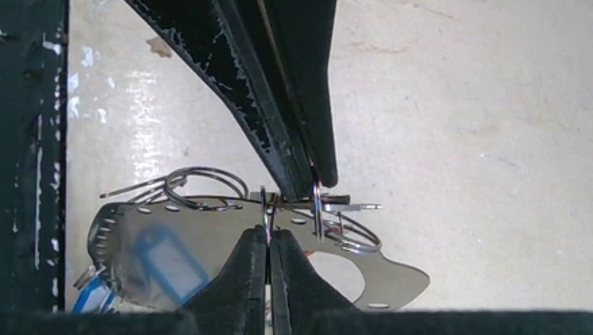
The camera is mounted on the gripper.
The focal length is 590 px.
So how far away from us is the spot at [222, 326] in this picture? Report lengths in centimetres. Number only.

8.3

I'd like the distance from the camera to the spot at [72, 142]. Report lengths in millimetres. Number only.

310

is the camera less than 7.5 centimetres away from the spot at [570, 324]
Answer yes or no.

yes

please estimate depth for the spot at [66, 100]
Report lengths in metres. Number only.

0.315

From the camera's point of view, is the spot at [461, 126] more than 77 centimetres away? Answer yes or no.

no

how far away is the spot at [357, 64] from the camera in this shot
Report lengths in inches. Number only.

15.0

